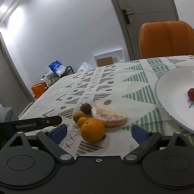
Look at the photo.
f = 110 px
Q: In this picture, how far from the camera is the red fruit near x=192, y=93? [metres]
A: 0.150 m
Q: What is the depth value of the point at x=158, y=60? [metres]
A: 0.361 m
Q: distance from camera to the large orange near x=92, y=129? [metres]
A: 0.168 m
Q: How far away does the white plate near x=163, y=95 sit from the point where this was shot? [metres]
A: 0.171 m
